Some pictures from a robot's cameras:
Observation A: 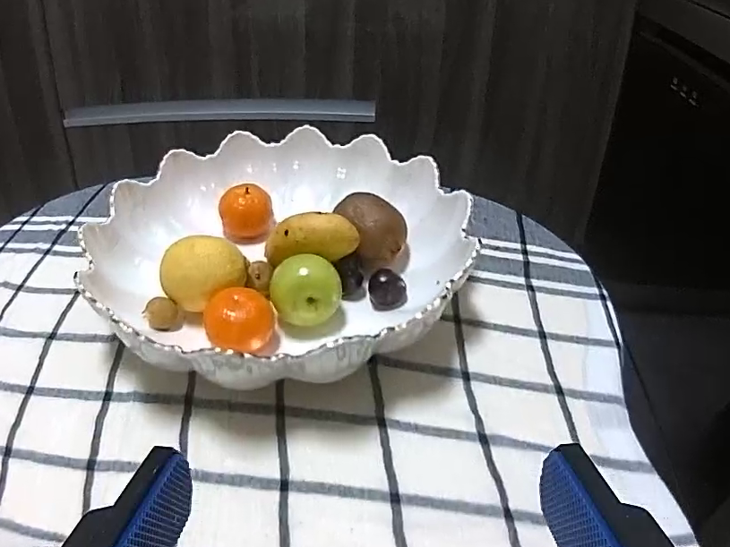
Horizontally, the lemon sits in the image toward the left.
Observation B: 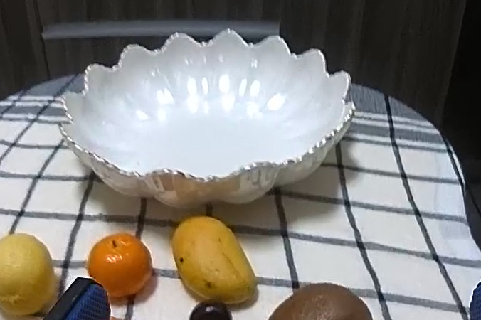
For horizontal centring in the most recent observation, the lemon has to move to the right.
